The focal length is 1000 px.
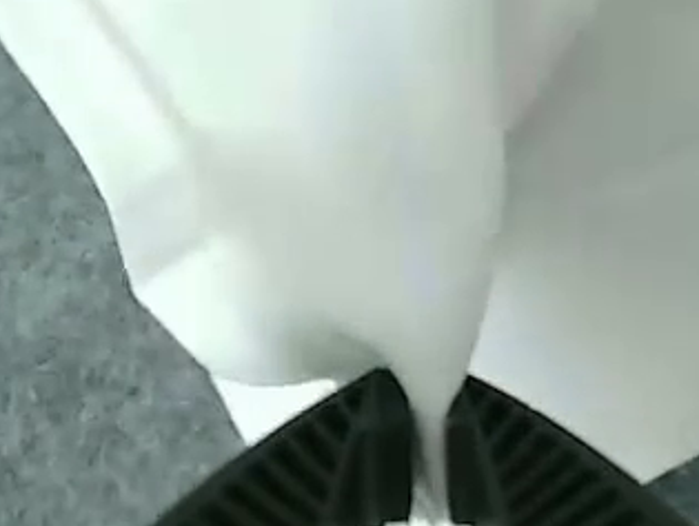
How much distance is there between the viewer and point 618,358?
16.3 cm

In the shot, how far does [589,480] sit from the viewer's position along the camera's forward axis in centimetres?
10.3

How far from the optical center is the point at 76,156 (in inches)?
8.04

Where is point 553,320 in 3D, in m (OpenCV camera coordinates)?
(0.034, 0.010, 0.165)

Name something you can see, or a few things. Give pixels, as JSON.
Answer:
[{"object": "white shirt", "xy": [327, 145]}]

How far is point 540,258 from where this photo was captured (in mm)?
165

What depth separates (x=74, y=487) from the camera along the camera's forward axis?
0.687 feet

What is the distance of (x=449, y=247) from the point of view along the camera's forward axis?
12.6 centimetres

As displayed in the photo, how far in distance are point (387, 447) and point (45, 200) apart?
11.5cm

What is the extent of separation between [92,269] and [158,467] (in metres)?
0.041

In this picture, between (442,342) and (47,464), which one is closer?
(442,342)

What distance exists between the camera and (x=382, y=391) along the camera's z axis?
4.86 inches

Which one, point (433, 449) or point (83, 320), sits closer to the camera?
point (433, 449)

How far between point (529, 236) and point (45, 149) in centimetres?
10.0

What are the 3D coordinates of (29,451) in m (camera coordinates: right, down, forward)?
(-0.063, 0.038, 0.212)

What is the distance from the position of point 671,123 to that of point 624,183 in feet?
0.041

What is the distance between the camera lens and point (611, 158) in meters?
0.162

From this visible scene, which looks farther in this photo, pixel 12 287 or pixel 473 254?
pixel 12 287
